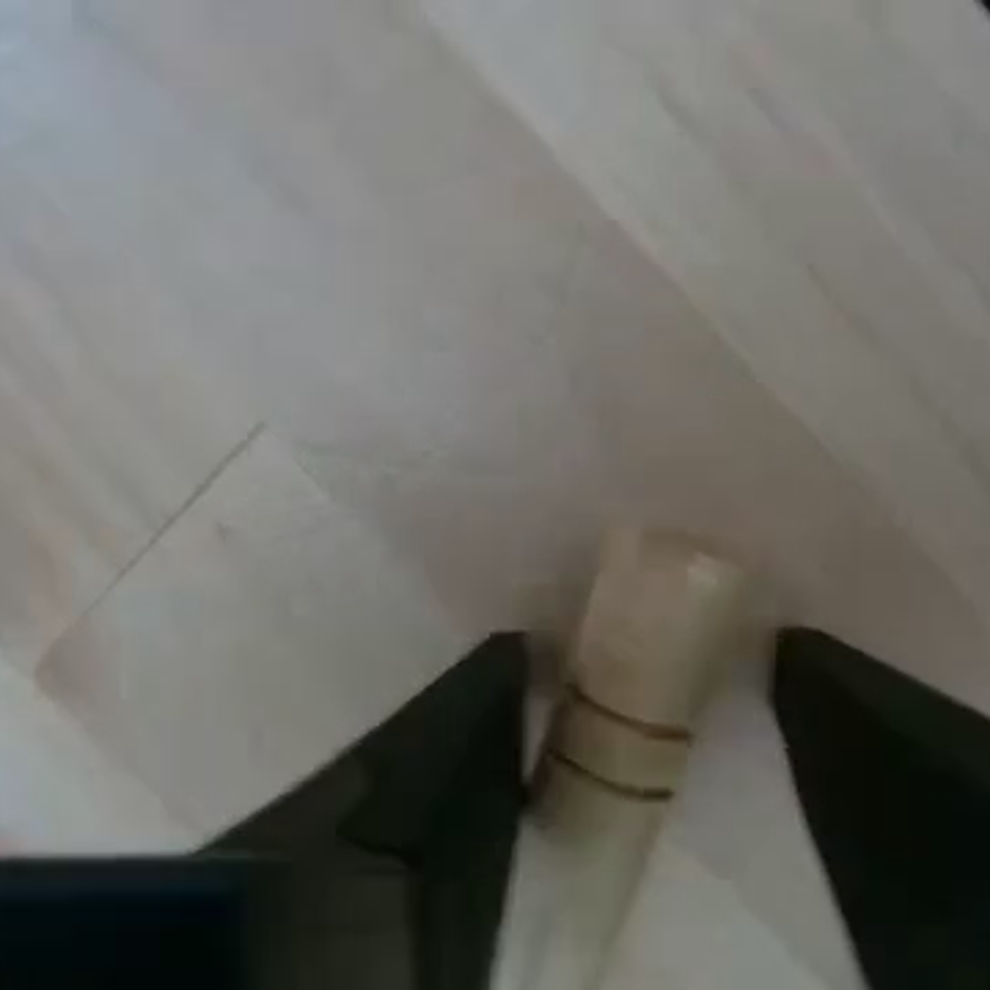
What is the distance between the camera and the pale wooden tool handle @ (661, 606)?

Roughly 9 cm.

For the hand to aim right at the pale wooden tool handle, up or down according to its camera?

Up.

